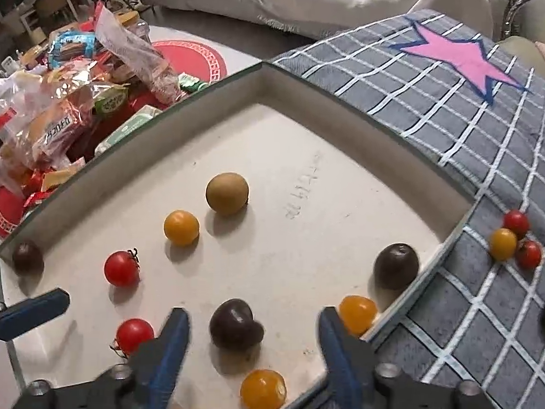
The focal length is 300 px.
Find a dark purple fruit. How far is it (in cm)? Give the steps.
Position in the image: (235, 324)
Edge pixels: (218, 306), (249, 352)
Span in the image = √((249 − 218)² + (352 − 306)²) = 55 px
True span ≈ 2.8 cm
Distance from the camera = focal length × true span / span in the image = 300 × 2.8 / 55 = 15.3 cm
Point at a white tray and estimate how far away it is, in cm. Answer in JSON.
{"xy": [270, 80], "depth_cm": 23.4}
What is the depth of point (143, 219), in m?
0.202
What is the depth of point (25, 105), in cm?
47.9
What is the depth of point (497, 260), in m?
0.150
